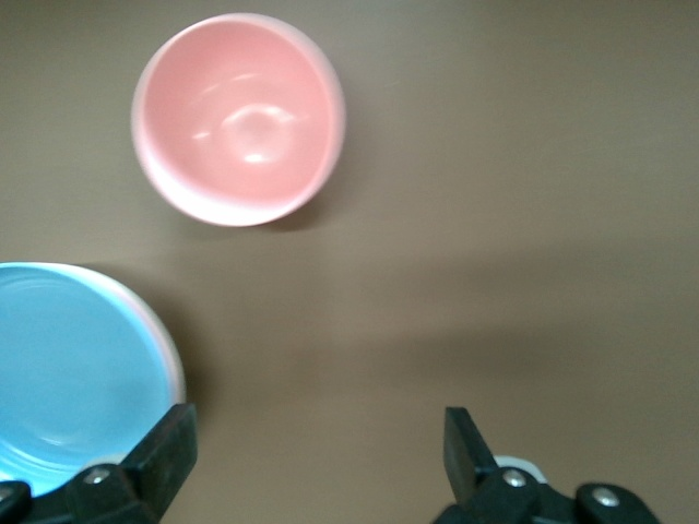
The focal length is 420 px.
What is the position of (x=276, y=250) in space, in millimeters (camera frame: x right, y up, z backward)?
(-61, 11, -342)

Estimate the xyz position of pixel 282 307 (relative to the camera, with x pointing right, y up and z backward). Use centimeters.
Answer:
(-5.7, -3.6, -34.6)

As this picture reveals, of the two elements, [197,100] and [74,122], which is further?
[74,122]

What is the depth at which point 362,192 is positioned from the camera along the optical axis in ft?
1.10

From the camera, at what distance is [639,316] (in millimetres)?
339

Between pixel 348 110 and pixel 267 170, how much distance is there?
0.261 ft

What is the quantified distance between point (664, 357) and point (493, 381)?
14.0 cm

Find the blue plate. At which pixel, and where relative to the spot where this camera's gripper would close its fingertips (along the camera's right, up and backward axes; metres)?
[66, 371], offset (-0.222, -0.028, -0.176)

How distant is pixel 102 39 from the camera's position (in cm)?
32.9

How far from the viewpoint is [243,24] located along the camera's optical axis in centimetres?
27.9

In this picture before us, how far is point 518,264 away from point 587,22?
193 millimetres

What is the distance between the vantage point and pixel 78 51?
33.0cm

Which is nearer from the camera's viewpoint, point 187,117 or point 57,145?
point 187,117

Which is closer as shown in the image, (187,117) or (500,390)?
(187,117)

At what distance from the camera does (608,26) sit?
1.053 feet

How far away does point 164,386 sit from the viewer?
1.069 ft

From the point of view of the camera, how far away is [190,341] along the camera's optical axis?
349 mm

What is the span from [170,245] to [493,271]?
10.29 inches
